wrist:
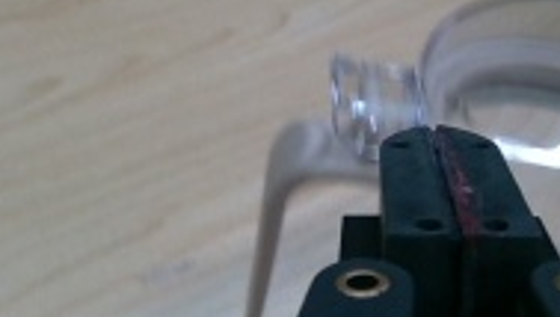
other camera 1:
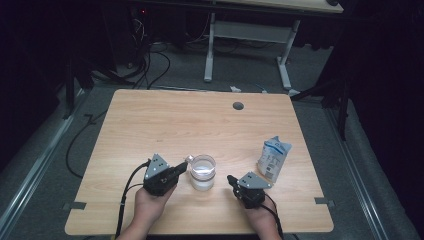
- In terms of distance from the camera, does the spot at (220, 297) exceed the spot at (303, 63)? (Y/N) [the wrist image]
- N
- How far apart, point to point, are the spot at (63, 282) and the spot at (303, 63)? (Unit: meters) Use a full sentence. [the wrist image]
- The 3D distance between the spot at (63, 282) and the spot at (303, 63) comes to 0.150 metres.
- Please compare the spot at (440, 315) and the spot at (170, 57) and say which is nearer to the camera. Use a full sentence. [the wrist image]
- For the spot at (440, 315) versus the spot at (170, 57), closer to the camera is the spot at (440, 315).
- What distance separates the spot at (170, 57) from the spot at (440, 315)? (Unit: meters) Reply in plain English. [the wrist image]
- Straight-line distance, the spot at (170, 57) to the spot at (440, 315): 0.243 metres.
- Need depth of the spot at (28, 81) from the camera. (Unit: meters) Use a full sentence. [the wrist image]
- The z-distance from the camera to the spot at (28, 81) is 0.284 metres.
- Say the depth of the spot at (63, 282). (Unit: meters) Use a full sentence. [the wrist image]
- From where the picture was taken, the spot at (63, 282) is about 0.212 metres away.
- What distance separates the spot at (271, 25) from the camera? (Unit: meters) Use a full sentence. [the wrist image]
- The spot at (271, 25) lies at roughly 0.330 metres from the camera.
